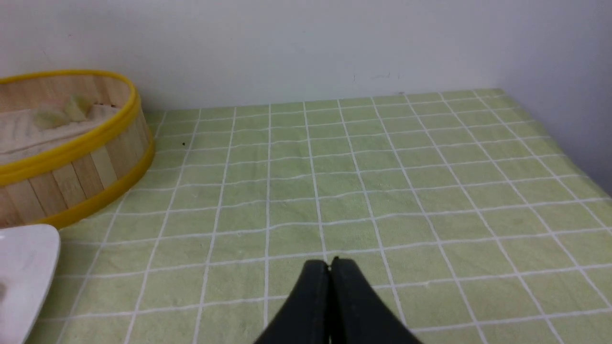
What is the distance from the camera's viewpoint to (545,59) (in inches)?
22.82

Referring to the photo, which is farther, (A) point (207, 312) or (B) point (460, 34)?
(B) point (460, 34)

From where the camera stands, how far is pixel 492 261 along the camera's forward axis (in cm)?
33.6

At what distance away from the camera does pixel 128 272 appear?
0.346m

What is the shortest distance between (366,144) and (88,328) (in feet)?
1.071

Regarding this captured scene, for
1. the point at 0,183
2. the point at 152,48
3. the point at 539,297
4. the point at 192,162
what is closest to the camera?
the point at 539,297

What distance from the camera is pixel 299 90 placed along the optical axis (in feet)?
1.949

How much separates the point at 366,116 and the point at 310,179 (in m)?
0.156

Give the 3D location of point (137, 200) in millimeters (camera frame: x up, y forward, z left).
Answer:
(-21, 425, 173)

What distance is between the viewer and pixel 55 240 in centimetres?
34.0

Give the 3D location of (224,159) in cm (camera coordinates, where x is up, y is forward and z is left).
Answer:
(2.2, 48.3, 10.1)

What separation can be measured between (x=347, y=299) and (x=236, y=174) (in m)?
0.377

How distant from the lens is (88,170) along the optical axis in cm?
39.6

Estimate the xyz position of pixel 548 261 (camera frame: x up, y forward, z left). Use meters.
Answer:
(-0.062, 0.334, -0.178)

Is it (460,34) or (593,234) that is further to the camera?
(460,34)

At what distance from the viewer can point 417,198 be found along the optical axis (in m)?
0.406

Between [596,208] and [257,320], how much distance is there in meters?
0.308

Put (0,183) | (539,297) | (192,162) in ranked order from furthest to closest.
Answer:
(192,162), (0,183), (539,297)

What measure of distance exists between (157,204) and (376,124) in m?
0.273

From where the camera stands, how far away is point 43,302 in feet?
0.982

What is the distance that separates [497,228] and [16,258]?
1.273 ft

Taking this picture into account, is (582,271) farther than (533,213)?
No

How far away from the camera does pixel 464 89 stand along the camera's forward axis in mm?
605
